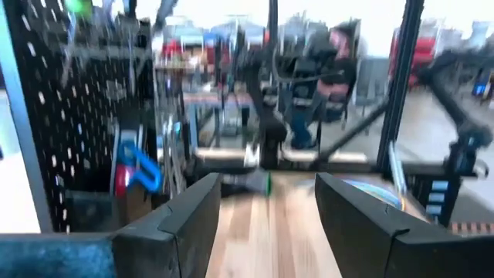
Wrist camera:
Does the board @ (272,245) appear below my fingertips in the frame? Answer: Yes.
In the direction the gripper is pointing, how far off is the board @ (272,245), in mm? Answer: The board @ (272,245) is 296 mm ahead.
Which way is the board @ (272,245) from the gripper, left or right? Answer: Going by the photo, right.
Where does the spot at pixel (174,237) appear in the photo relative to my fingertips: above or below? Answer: In the photo, the spot at pixel (174,237) is below the fingertips.
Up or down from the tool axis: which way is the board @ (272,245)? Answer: Move down.
